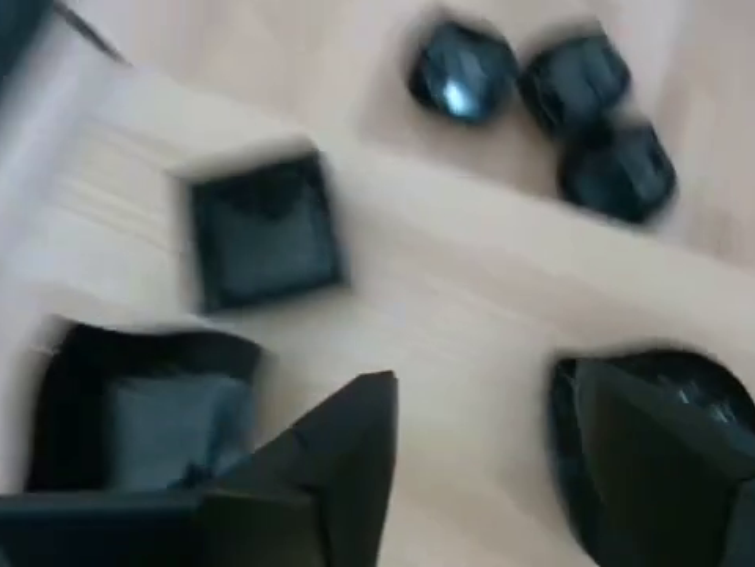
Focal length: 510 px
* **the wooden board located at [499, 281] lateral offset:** 0.020 m right
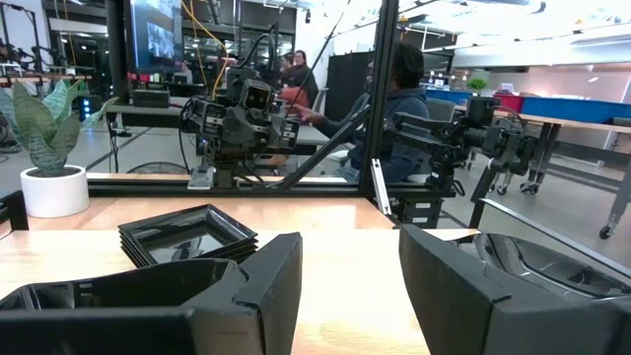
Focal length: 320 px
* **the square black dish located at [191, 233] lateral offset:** 0.097 m left
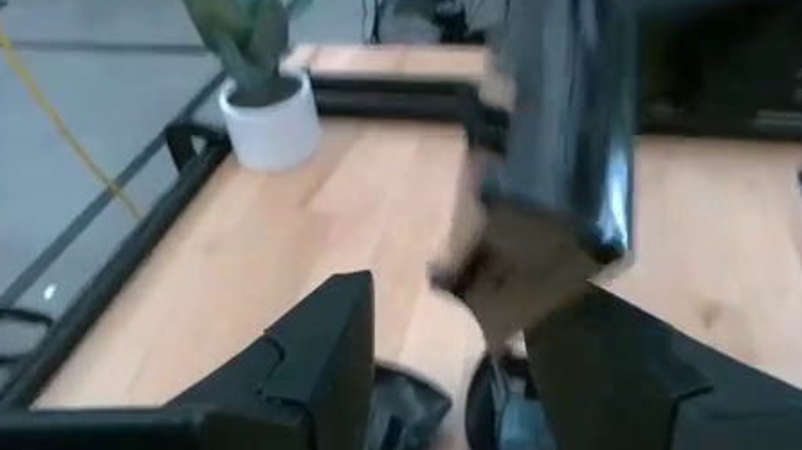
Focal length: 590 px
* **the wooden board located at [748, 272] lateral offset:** 0.266 m right
